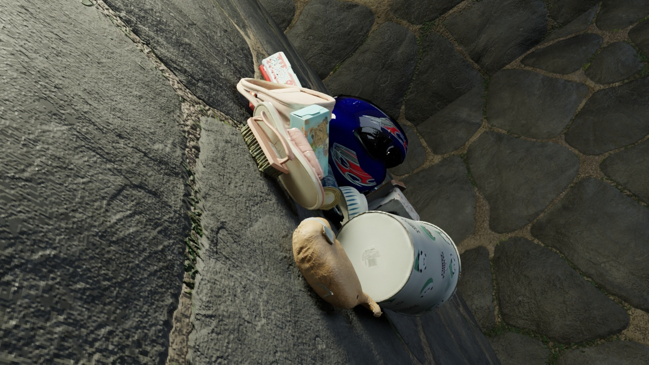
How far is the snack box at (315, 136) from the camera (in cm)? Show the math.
Edge pixels: (325, 107), (325, 175)
Physical size across the line of sight ≈ 15.4 cm
Size in pixels = 175 - 107 = 68 px
Focal length ≈ 470 px
Distance = focal length × physical size / size in pixels = 470 × 15.4 / 68 = 106.4 cm
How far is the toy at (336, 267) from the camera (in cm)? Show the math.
Edge pixels: (316, 217), (376, 317)
Physical size across the line of sight ≈ 20.7 cm
Size in pixels = √((376 - 316)² + (317 - 217)²) = 117 px
Distance = focal length × physical size / size in pixels = 470 × 20.7 / 117 = 83.2 cm
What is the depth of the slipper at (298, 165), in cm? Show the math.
Edge pixels: (256, 105), (319, 209)
Physical size across the line of sight ≈ 26.2 cm
Size in pixels = √((319 - 256)² + (209 - 105)²) = 122 px
Distance = focal length × physical size / size in pixels = 470 × 26.2 / 122 = 100.9 cm
